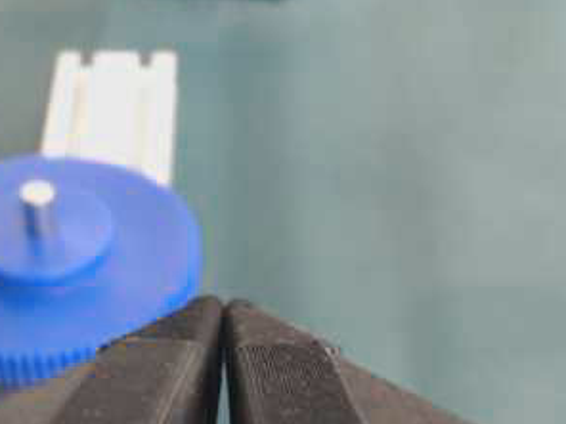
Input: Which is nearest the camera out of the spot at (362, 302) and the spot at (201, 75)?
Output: The spot at (362, 302)
